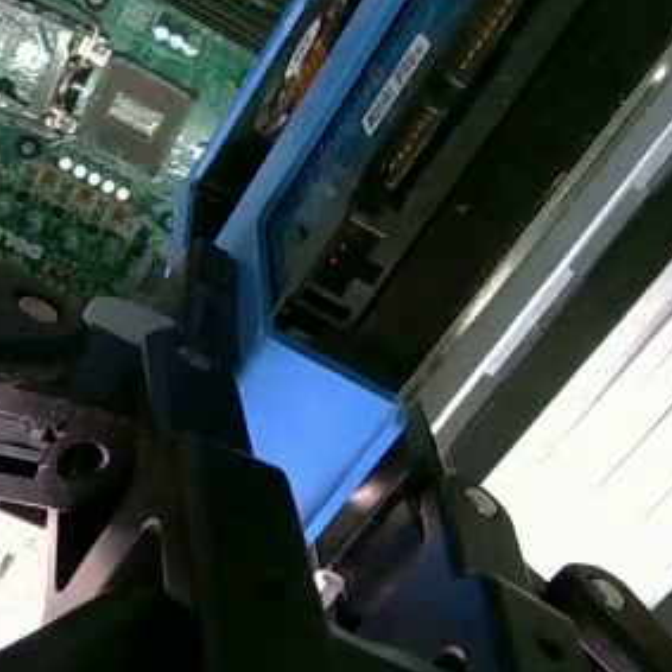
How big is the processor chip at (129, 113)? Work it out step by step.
Real size ≈ 4.2 cm
Edges: (93, 95), (178, 137)
Size in the image = sqrt((178 - 93)^2 + (137 - 95)^2) = 95 px
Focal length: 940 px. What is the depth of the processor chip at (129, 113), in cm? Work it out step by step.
Distance = focal length * real size / size in the image = 940 * 4.2 / 95 = 41.6 cm
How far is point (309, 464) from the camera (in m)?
0.14
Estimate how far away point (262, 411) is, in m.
0.14
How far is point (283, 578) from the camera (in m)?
0.09
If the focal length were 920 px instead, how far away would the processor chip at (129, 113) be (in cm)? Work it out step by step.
Distance = focal length * real size / size in the image = 920 * 4.2 / 95 = 40.7 cm
